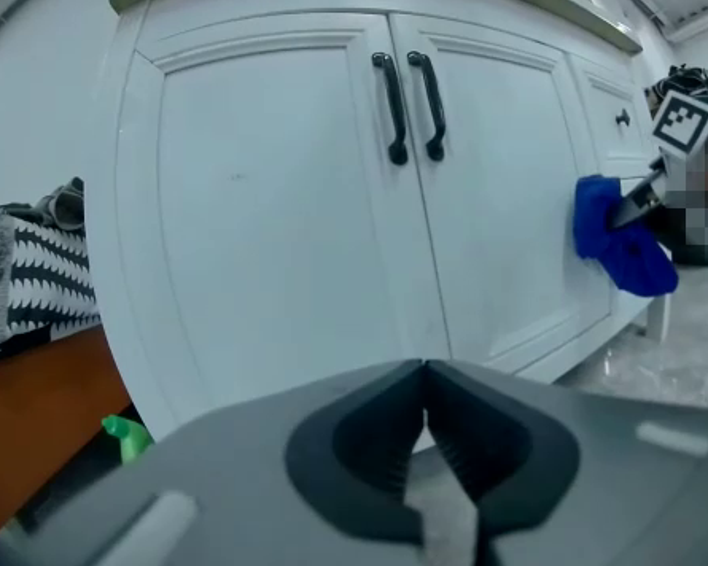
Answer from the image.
> Need depth of the cloth at x=619, y=247 from the camera. [inches]
6.9 in or so.
> What is the distance between the spot at x=287, y=223 and the cloth at x=619, y=247, measured point to point? [inches]
I'd say 14.7 in.
> What's the depth to the spot at x=350, y=310? [inches]
Around 8.5 in.
